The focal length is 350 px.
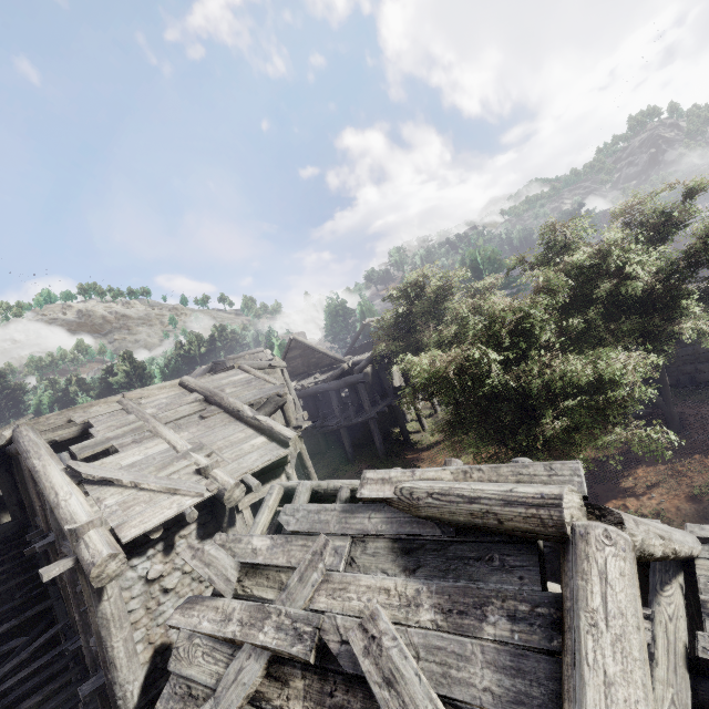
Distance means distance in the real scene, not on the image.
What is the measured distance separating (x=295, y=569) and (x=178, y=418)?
8.26 metres

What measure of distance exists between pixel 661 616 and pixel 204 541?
27.5 feet

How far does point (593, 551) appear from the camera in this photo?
257 centimetres

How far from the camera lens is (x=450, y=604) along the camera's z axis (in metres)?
3.09

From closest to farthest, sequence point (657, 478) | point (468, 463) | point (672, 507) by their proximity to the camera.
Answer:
point (672, 507) < point (657, 478) < point (468, 463)

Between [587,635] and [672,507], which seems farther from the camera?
[672,507]

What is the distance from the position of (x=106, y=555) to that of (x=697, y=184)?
17.9 m

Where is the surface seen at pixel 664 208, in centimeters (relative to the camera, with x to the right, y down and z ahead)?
(984, -463, 1127)

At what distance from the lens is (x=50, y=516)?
27.1ft

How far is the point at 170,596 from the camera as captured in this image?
7.38 meters

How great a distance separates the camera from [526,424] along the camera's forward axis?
9.83 meters

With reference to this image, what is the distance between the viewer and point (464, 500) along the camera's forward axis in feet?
11.2

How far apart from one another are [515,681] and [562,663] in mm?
361

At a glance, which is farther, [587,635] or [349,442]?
[349,442]

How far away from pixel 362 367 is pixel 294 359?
7.94m

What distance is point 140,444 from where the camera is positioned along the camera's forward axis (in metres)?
9.59

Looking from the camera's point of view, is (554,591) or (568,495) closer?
(568,495)

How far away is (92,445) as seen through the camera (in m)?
9.47

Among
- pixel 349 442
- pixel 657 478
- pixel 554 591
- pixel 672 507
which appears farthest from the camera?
pixel 349 442

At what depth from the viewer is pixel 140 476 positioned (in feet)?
27.0

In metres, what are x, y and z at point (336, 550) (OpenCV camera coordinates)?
(-0.21, 2.26, 4.09)

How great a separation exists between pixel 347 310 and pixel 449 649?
169 feet

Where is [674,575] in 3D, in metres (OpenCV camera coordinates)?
(4.93, 3.41, 5.47)
